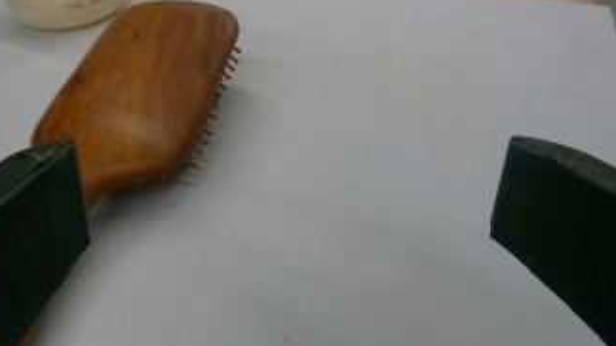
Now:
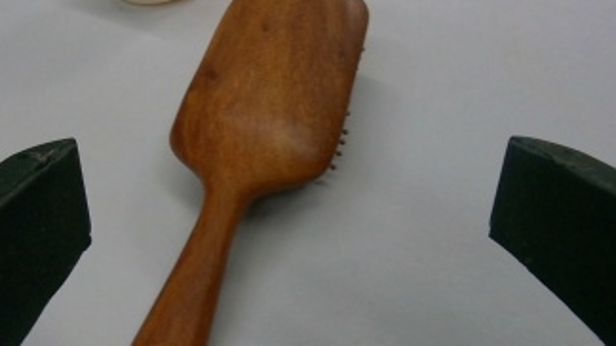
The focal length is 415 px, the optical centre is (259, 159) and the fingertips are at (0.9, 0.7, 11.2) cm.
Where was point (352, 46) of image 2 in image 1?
[217, 53]
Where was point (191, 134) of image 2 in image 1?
[48, 132]
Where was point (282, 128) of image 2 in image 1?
[135, 123]
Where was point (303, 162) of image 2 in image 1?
[152, 154]
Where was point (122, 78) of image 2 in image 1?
[11, 94]
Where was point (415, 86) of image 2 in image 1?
[290, 97]
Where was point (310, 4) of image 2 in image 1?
[181, 17]
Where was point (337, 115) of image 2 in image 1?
[193, 112]
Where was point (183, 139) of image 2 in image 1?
[41, 138]
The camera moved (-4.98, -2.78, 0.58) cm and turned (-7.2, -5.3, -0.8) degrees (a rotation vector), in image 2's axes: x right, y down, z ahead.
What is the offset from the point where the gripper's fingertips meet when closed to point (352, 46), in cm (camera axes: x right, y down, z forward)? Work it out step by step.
Match in image 1: (217, 53)
Lens distortion: small
With the camera's turn undone = (217, 53) rotated by (7.2, 5.3, 0.8) degrees = (257, -4)
Parallax in x = 257 - 352 = -95 px
Pixels from centre = 257 - 259 = -2 px
Depth = (focal length * move right - pixels from centre * move ahead) / parallax = (415 * (-4.98) - (-2) * 0.58) / (-95) = (-2066.7 - (-1.16)) / (-95) = -2065.54 / (-95) = 21.7 cm
Right of the camera = (x - centre x) * depth / focal length = (352 - 259) * 21.7 / 415 = 4.9 cm
Down from the camera = (y - centre y) * depth / focal length = (46 - 159) * 21.7 / 415 = -5.9 cm
Offset = (right, down, depth) - fingertips = (4.9, -5.9, 21.7) - (0.9, 0.7, 11.2) = (4.0, -6.6, 10.5) cm
Between the fingers? no
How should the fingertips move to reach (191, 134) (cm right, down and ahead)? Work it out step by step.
Match in image 1: (48, 132)
Lens distortion: small
With the camera's turn undone = (48, 132) rotated by (7.2, 5.3, 0.8) degrees = (92, 78)
Parallax in x = 92 - 191 = -99 px
Pixels from centre = 92 - 259 = -167 px
Depth = (focal length * move right - pixels from centre * move ahead) / parallax = (415 * (-4.98) - (-167) * 0.58) / (-99) = (-2066.7 - (-96.86)) / (-99) = -1969.84 / (-99) = 19.9 cm
Right of the camera = (x - centre x) * depth / focal length = (191 - 259) * 19.9 / 415 = -3.3 cm
Down from the camera = (y - centre y) * depth / focal length = (134 - 159) * 19.9 / 415 = -1.2 cm
Offset = (right, down, depth) - fingertips = (-3.3, -1.2, 19.9) - (0.9, 0.7, 11.2) = (-4.2, -1.9, 8.7) cm
Between the fingers? no
